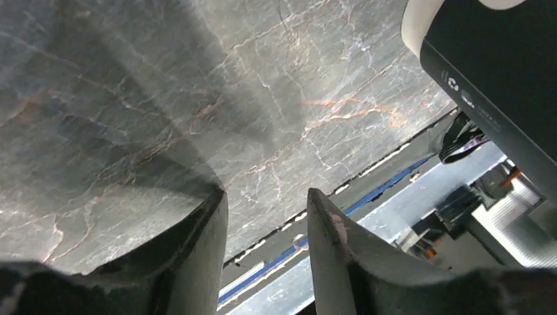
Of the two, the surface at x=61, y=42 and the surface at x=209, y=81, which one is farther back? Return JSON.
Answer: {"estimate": "surface at x=209, y=81"}
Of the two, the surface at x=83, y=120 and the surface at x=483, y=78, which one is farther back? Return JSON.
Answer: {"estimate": "surface at x=483, y=78"}
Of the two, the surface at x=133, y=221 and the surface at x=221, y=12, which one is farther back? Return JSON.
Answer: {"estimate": "surface at x=133, y=221"}
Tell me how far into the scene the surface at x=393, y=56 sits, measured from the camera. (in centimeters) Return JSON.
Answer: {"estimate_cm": 14.6}
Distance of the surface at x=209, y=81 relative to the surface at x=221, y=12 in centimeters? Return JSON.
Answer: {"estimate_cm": 2.0}
